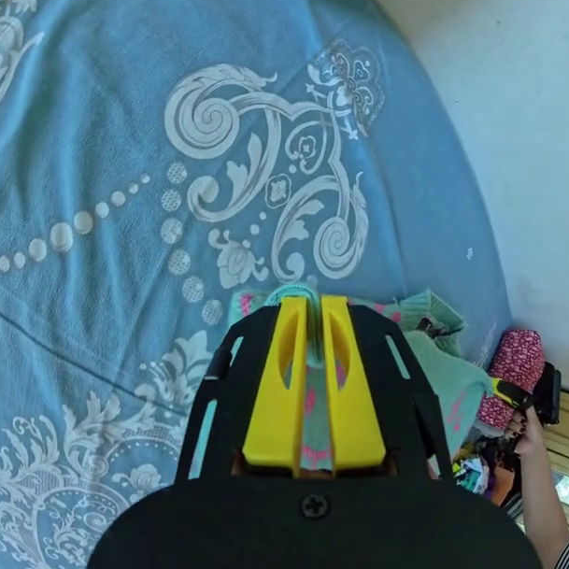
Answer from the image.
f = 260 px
(1) camera to point x=203, y=174 distance pls
Solution: 234 mm.
(2) Checking: how far is point x=378, y=273 from my camera right now?
Solution: 367 mm.
(3) Give the depth of point x=267, y=180 relative to the camera.
Solution: 267 mm.
(4) Compute the norm of the vector from point x=93, y=210 to point x=203, y=174.
Solution: 105 mm.
(5) How much distance separates the camera from point x=93, y=210?
Solution: 190 mm.
(6) Which one is farther, camera-wise: point x=502, y=360 or point x=515, y=187?
Solution: Point x=502, y=360.
